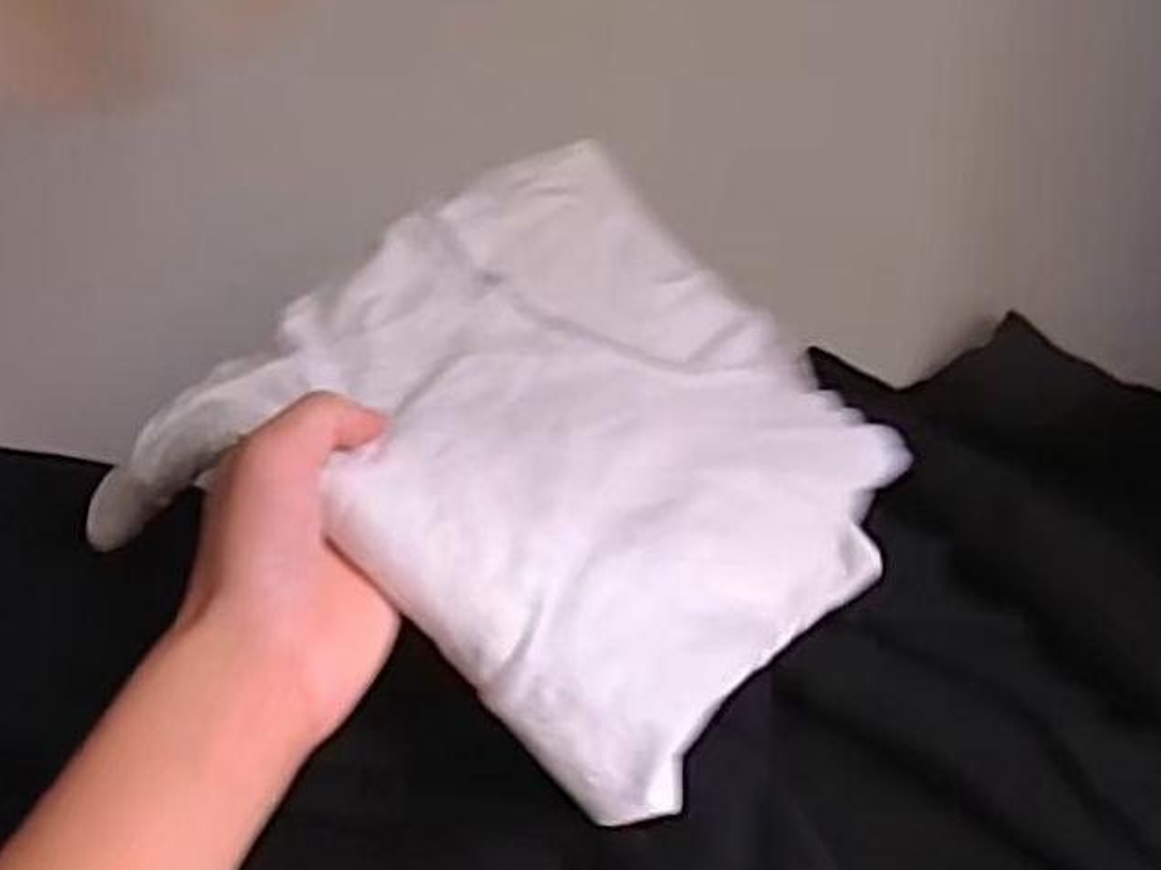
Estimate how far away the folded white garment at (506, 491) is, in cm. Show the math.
Endpoints: (186, 387), (676, 810)
Actual size ~ 27.3 cm
Size in the image = sqrt((676 - 186)**2 + (810 - 387)**2) = 647 px
Focal length ~ 1170 px
Distance from the camera = focal length * actual size / size in the image = 1170 * 27.3 / 647 = 49.4 cm
